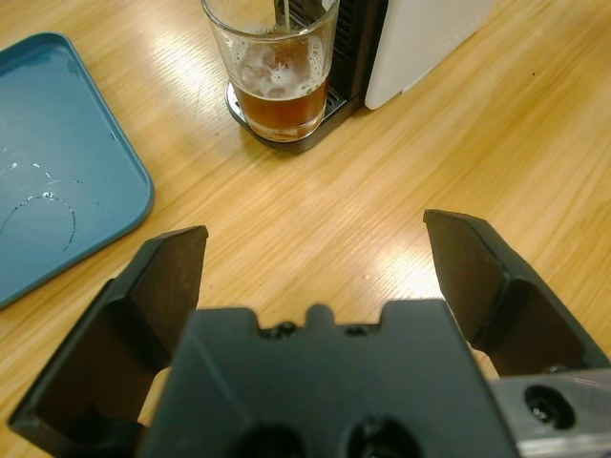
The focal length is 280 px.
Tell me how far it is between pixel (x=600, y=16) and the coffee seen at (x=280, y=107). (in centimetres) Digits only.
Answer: 43.2
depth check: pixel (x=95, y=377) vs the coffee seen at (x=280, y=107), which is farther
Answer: coffee seen at (x=280, y=107)
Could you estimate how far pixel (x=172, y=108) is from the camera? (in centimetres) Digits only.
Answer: 25.0
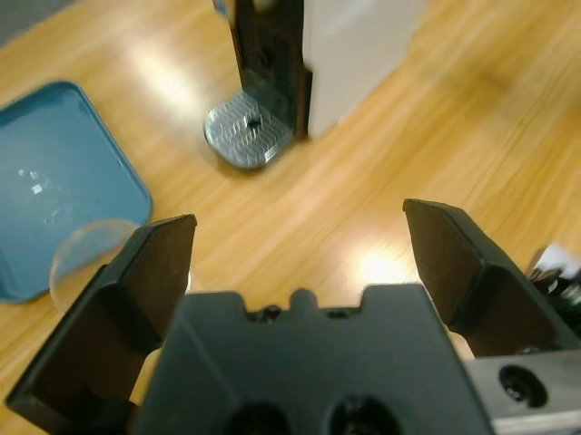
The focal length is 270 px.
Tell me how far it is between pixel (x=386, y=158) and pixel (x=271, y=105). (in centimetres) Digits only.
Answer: 14.6
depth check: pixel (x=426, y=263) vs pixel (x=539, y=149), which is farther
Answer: pixel (x=539, y=149)
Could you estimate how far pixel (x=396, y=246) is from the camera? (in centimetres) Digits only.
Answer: 29.0
